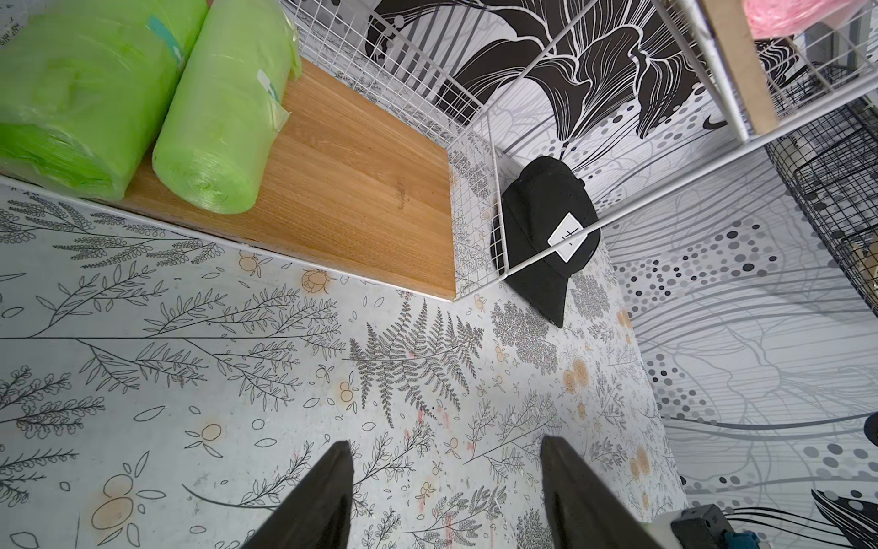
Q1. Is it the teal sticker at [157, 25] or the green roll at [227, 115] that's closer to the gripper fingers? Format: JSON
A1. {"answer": "green roll"}

